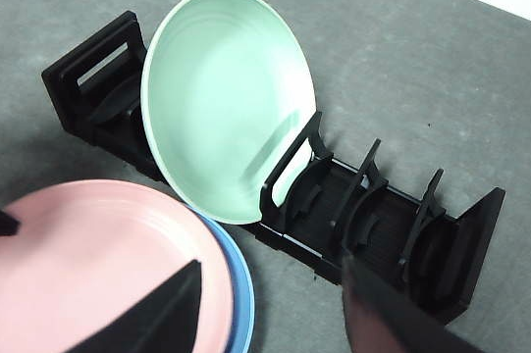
Q: Does the gripper lie to the left of the rack seen at (390, 227)? Answer yes or no.
A: Yes
Q: For the green plate seen at (218, 100), the stationary target, which direction must the rack seen at (390, 227) be moved horizontally in the image?
A: Left
Q: Considering only the image's vertical axis, to reach the green plate seen at (218, 100), which way does the rack seen at (390, 227) need to move?
A: Up
